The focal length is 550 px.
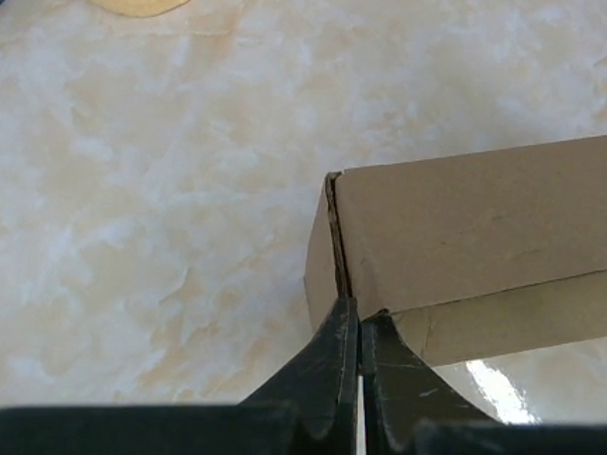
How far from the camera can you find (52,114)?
364mm

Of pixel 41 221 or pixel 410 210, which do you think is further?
pixel 41 221

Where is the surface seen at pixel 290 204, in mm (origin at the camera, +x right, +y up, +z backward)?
(-7, 14, -354)

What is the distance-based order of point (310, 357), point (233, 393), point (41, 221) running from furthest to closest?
1. point (41, 221)
2. point (233, 393)
3. point (310, 357)

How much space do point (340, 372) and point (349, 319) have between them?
33mm

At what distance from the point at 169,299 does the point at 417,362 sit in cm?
25.8

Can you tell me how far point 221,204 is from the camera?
35.2cm

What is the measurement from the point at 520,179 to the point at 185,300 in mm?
225

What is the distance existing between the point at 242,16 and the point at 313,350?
1.107ft

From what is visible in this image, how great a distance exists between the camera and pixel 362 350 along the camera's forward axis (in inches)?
4.22

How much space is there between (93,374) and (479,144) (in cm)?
28.2

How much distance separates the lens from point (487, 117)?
37.9cm

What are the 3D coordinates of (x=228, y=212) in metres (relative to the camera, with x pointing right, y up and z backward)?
(-0.046, 0.010, -0.351)

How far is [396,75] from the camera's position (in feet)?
1.262

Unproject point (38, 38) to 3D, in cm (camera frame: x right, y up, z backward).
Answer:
(-17.3, 12.4, -38.0)

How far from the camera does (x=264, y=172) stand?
1.178 ft

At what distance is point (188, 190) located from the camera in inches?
13.92

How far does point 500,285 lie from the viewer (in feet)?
0.455

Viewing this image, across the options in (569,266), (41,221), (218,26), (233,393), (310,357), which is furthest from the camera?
(218,26)

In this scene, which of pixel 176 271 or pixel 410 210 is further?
pixel 176 271

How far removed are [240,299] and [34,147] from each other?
16.0 centimetres

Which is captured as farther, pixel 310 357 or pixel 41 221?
pixel 41 221

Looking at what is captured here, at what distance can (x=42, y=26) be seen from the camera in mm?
383
